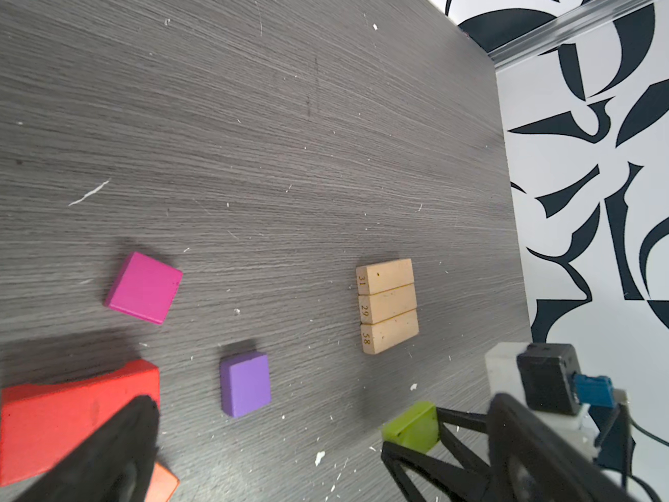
Which direction, left or right, should a viewer glance to move from the magenta cube near column 148, row 281 over to the lime green block near column 410, row 430 in this picture?

right

If the arm on the image's right takes whichever of the two is further right, which does it take, the lime green block near column 410, row 430 or the red block near column 49, row 415?

the lime green block

Coming at the red block near column 49, row 415 from the side opposite the gripper: is that from the right or left in the image?

left

Suppose both were swapped for identical balls at the same spots. Which ball would appear larger, the lime green block near column 410, row 430 or the red block near column 49, row 415?

the red block

With a gradient filter shading the upper part of the frame, which of the red block near column 49, row 415 or the magenta cube near column 148, row 281 receives heavier shading?

the magenta cube

First claim: the lime green block near column 410, row 430 is closer to the camera than the red block near column 49, row 415. Second claim: the red block near column 49, row 415 is closer to the camera than the lime green block near column 410, row 430. Which should be accepted, the second claim or the first claim?

the second claim

